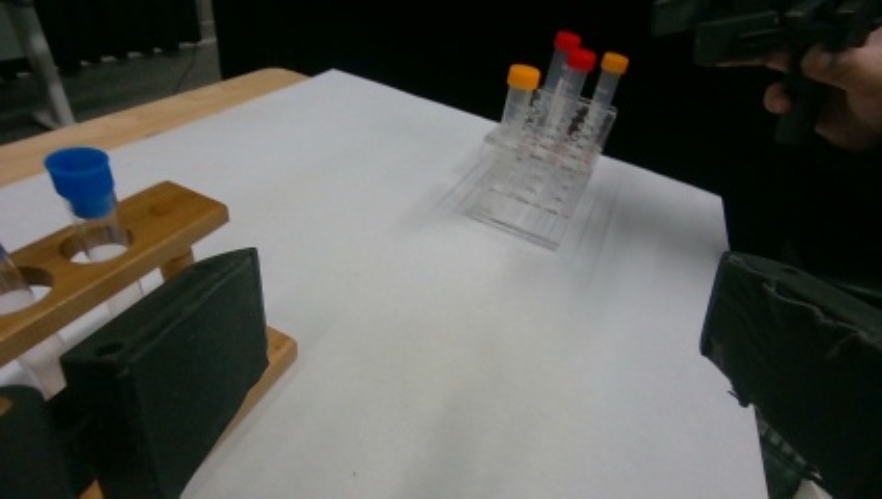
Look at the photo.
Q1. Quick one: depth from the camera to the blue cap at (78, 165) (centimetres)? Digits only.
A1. 14

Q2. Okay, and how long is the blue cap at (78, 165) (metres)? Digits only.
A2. 0.02

